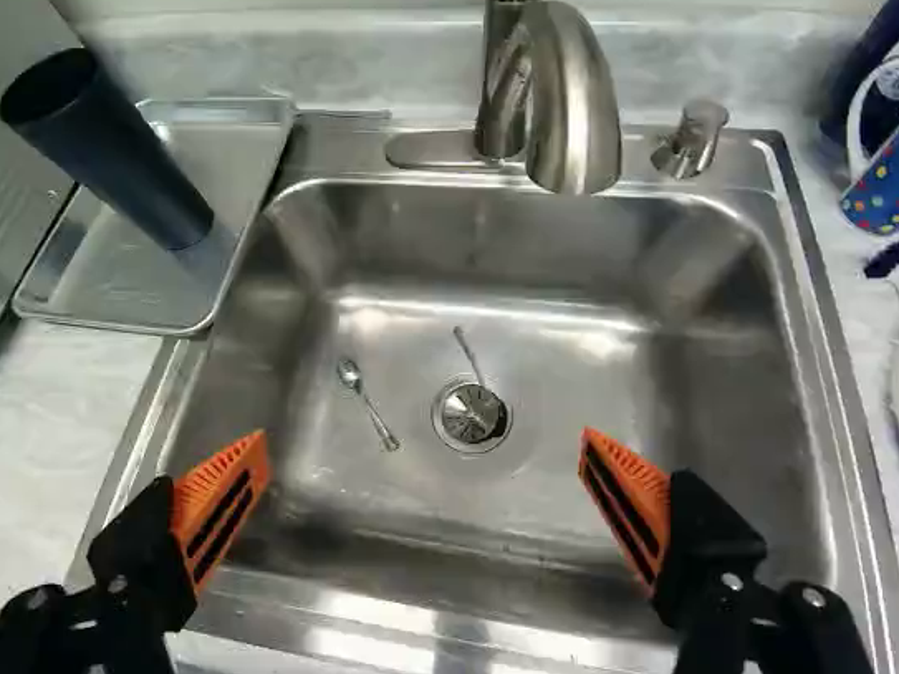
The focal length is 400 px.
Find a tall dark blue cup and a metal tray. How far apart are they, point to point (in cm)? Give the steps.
Tall dark blue cup: pixel (124, 159), depth ≈ 33.7 cm
Metal tray: pixel (219, 149), depth ≈ 49.4 cm
Gap in the image plane ≈ 8.7 cm
Depth gap = 49.4 - 33.7 = 15.7 cm
Distance = sqrt(gap in the image plane^2 + depth gap^2) = sqrt(8.7^2 + 15.7^2) = 17.9 cm
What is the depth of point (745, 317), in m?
0.39
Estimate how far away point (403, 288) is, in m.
0.60
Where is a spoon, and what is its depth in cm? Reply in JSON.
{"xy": [368, 404], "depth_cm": 57.3}
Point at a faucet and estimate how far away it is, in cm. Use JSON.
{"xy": [572, 100], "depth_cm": 20.1}
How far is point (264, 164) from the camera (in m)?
0.47
